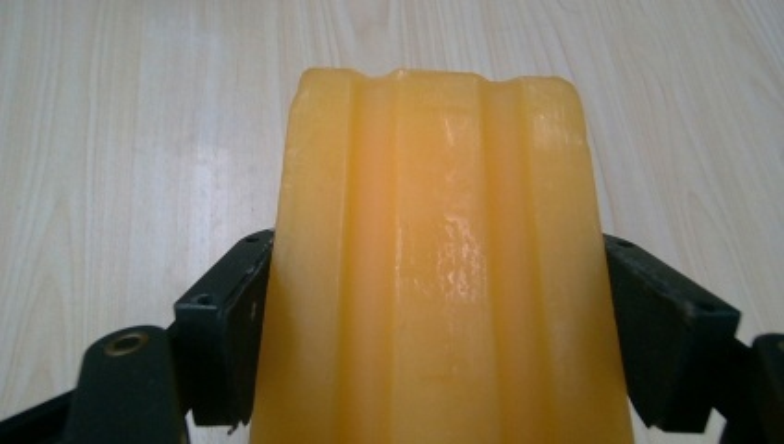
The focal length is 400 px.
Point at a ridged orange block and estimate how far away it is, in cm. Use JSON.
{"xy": [439, 341], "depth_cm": 7.4}
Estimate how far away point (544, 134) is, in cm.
8.7
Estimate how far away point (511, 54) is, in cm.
25.6
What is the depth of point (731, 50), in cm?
26.6
